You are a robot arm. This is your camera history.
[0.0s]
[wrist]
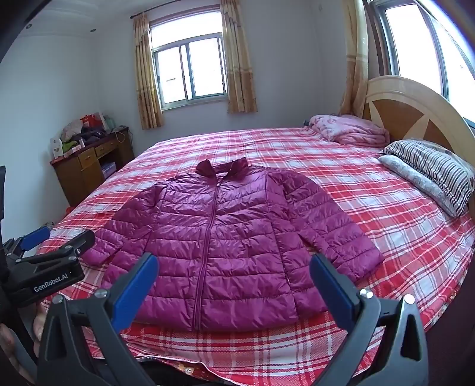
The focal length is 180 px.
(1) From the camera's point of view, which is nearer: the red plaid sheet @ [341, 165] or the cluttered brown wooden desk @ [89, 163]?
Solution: the red plaid sheet
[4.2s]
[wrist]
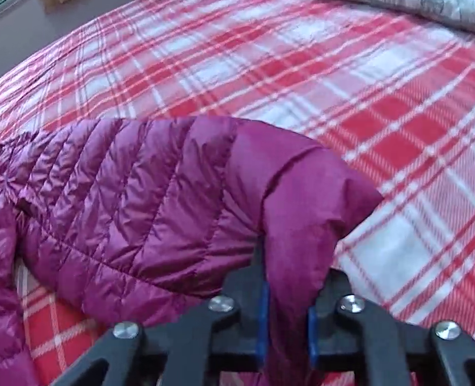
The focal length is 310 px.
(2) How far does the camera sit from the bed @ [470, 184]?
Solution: 20.3 centimetres
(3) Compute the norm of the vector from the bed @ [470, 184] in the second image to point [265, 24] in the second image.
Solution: 45.0 centimetres
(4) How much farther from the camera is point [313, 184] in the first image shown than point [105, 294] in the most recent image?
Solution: 34.7 centimetres
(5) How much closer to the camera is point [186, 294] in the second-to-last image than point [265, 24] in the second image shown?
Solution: 22.1 centimetres
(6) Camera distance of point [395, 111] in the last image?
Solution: 27.9 centimetres
